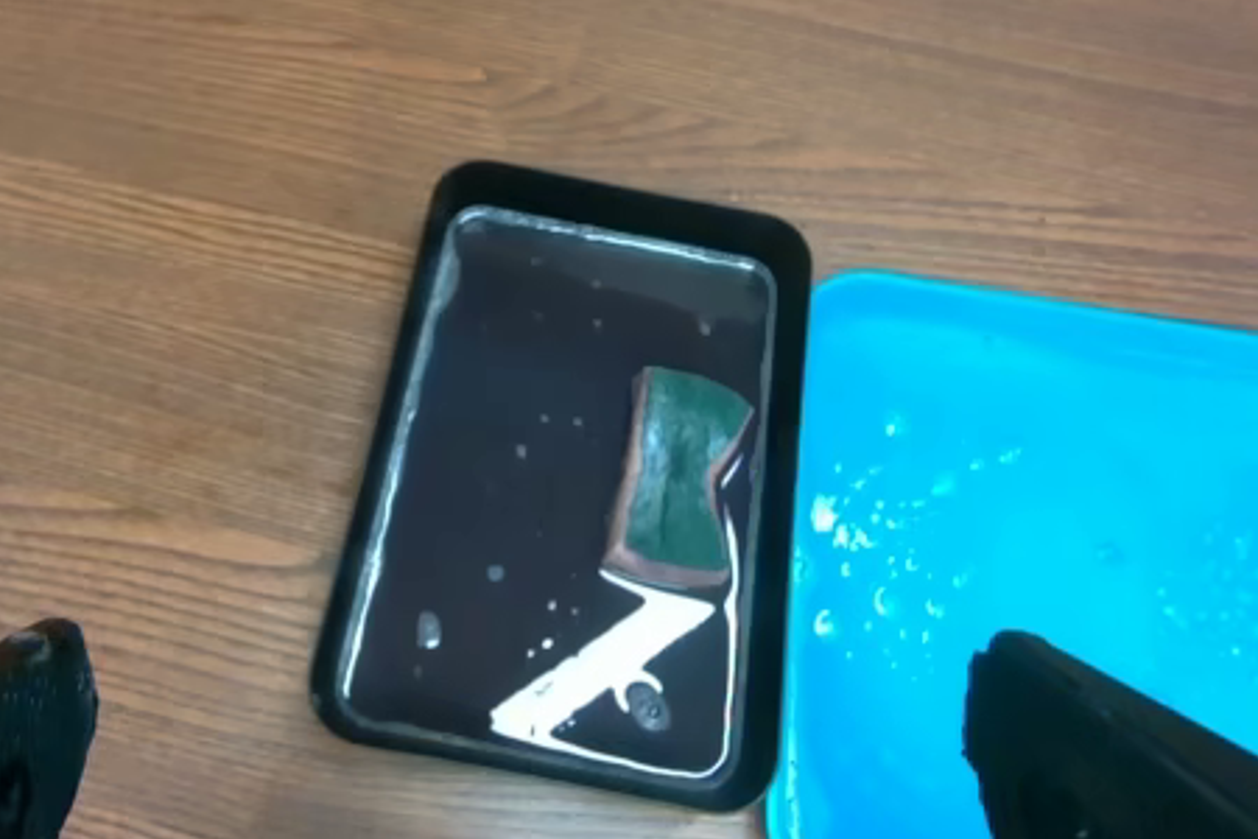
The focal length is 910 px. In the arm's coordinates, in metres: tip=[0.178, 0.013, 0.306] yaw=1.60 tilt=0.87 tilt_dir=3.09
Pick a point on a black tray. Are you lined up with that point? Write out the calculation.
Black tray: at (526, 664)
Where the gripper would land, going straight down: (464, 723)
Offset right in the image: about 0.026 m
Offset up in the image: about 0.023 m
Image right, in the arm's axes = (cos(yaw), sin(yaw)) = (cos(1.60), sin(1.60)) = (-0.029, 1.000)
Image up, in the arm's axes = (-sin(yaw), cos(yaw)) = (-1.000, -0.029)
Move = offset right * image right + offset up * image up = 0.026 * (-0.029, 1.000) + 0.023 * (-1.000, -0.029) = (-0.024, 0.025) m
Target = tip + move = (0.178, 0.013) + (-0.024, 0.025) = (0.154, 0.038) m
Distance to move = sqrt((-0.024)^2 + 0.025^2) = 0.035 m
Lined up (within 0.02 m)? 0.035 >= 0.02, so no
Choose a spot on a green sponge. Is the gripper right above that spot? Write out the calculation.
Green sponge: at (689, 415)
Where the gripper would land, going straight down: (464, 723)
Offset right in the image: about 0.095 m
Offset up in the image: about 0.129 m
Image right, in the arm's axes = (cos(yaw), sin(yaw)) = (cos(1.60), sin(1.60)) = (-0.029, 1.000)
Image up, in the arm's axes = (-sin(yaw), cos(yaw)) = (-1.000, -0.029)
Move = offset right * image right + offset up * image up = 0.095 * (-0.029, 1.000) + 0.129 * (-1.000, -0.029) = (-0.132, 0.091) m
Target = tip + move = (0.178, 0.013) + (-0.132, 0.091) = (0.046, 0.104) m
Distance to move = sqrt((-0.132)^2 + 0.091^2) = 0.160 m
Lined up (within 0.02 m)? 0.160 >= 0.02, so no
